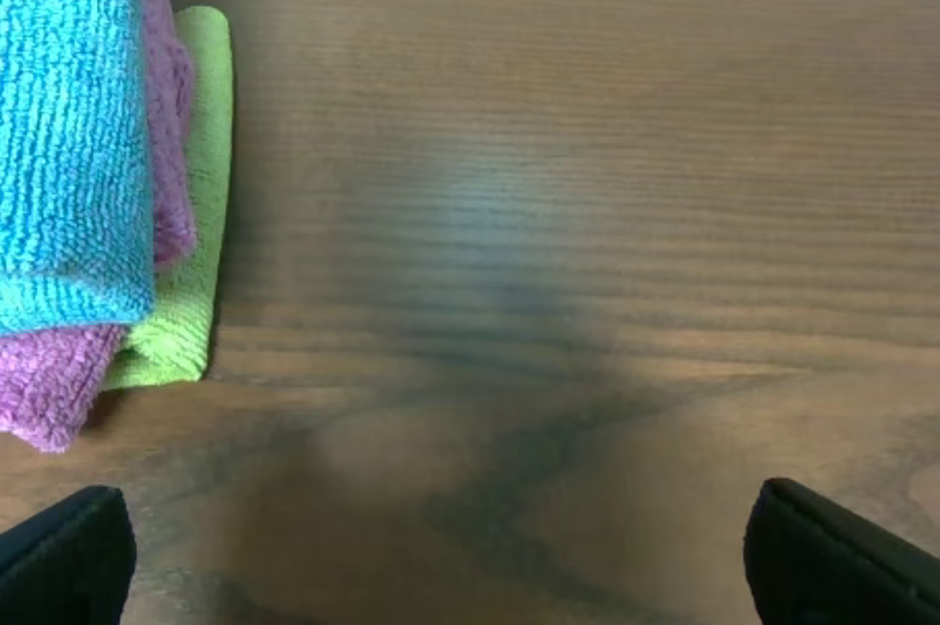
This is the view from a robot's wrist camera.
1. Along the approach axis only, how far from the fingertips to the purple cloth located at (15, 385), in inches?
roughly 1.8 inches
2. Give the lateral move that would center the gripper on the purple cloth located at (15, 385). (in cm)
left by 8.7 centimetres
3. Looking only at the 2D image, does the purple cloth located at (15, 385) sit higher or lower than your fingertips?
higher
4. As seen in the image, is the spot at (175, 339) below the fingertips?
no
